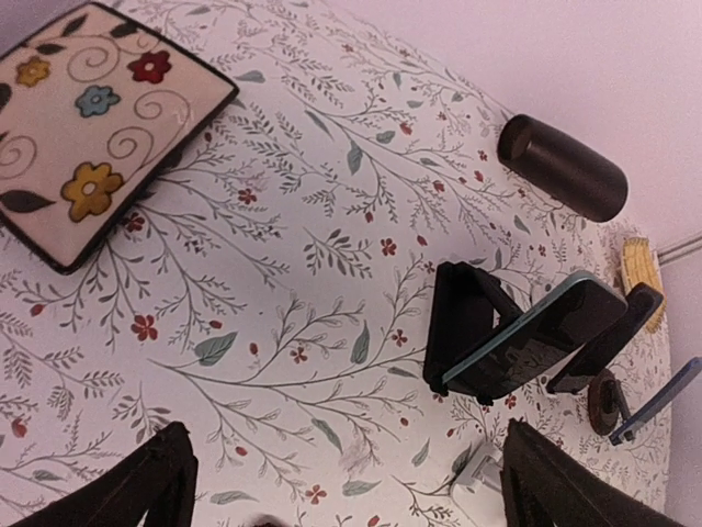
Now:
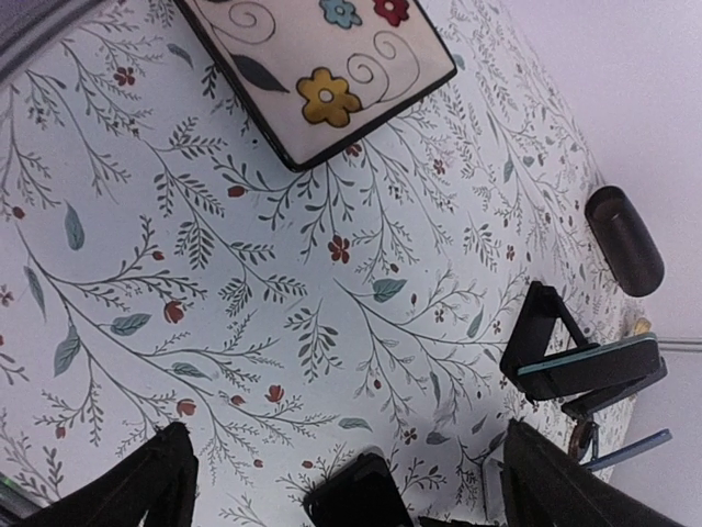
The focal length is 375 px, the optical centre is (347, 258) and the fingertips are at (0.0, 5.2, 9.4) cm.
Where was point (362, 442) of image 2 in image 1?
[250, 515]
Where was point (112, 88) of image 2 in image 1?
out of view
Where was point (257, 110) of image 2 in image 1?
[23, 234]
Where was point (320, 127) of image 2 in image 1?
[85, 222]
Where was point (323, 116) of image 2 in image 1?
[86, 210]
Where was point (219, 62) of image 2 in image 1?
out of view
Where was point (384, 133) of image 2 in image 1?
[167, 192]
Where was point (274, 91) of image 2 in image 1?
[40, 209]
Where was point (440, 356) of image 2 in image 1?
[319, 398]
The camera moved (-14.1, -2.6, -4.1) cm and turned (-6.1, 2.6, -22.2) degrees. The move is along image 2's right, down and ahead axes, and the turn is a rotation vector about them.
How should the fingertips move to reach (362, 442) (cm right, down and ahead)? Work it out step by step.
Same point in image 1: (250, 515)
Lens distortion: too large to triangulate
Estimated depth ≈ 25.7 cm
Right of the camera ≈ 1.1 cm
Down from the camera ≈ 13.8 cm
From the fingertips = (right, down, depth) - fingertips = (1.1, 13.8, 25.7) - (0.0, 5.2, 9.4) = (1.1, 8.6, 16.3) cm
If I closed now, would that point be between the fingertips? no
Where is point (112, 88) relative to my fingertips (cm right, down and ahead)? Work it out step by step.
Same point in image 1: out of view, so can't triangulate
Estimated depth ≈ 17.5 cm
Right of the camera ≈ -13.8 cm
Down from the camera ≈ -10.0 cm
From the fingertips = (right, down, depth) - fingertips = (-13.8, -10.0, 17.5) - (0.0, 5.2, 9.4) = (-13.8, -15.2, 8.1) cm
If I closed now, would that point be between the fingertips? no
